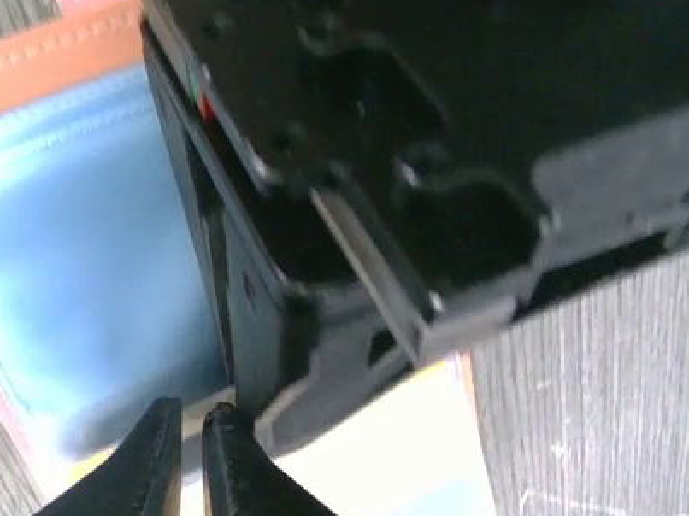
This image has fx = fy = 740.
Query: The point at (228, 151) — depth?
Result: About 9.4 centimeters
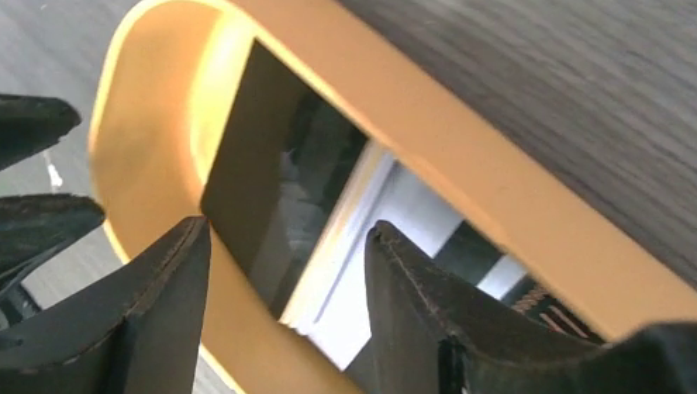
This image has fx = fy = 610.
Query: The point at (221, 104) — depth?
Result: About 19.2 centimeters
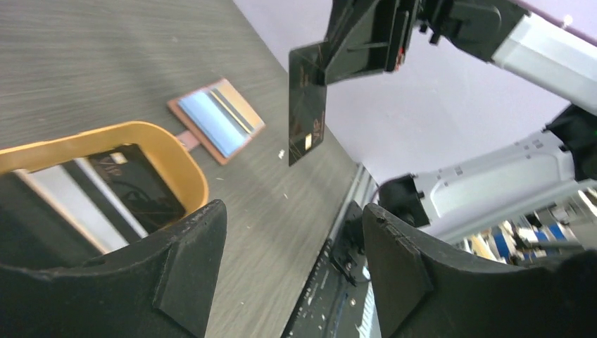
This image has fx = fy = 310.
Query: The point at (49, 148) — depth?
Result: About 21.6 centimeters
